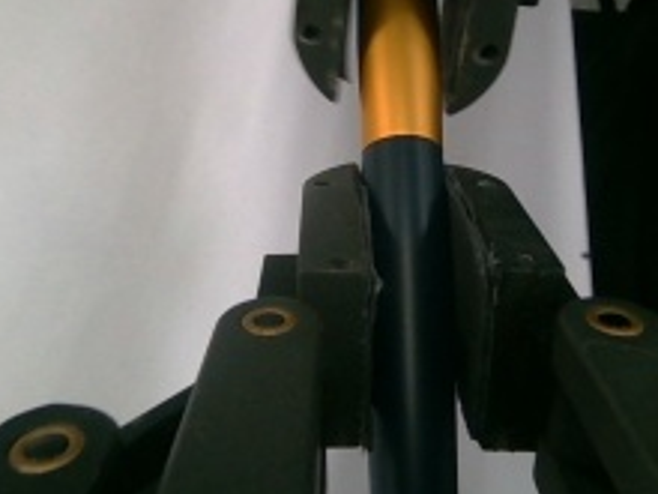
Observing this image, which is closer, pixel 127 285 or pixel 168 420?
pixel 168 420

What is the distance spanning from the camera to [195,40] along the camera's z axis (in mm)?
197

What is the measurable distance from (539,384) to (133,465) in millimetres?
47

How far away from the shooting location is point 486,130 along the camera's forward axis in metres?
0.208

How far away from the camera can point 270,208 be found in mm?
183

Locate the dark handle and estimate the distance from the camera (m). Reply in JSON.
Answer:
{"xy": [411, 303], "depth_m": 0.088}

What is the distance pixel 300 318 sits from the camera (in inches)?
2.83

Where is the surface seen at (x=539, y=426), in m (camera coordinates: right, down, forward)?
(0.026, 0.022, 0.081)

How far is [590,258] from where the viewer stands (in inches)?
7.92

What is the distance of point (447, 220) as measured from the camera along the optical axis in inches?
3.63

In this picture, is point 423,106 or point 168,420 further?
point 423,106

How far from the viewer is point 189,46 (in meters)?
0.196

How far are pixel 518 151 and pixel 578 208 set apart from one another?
0.026 m

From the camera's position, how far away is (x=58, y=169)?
174 mm

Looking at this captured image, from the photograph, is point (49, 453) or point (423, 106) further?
point (423, 106)

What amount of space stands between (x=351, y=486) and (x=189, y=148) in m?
0.100

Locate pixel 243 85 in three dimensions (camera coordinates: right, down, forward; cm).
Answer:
(-2.6, -4.9, 19.5)

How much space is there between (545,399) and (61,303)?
0.124 m
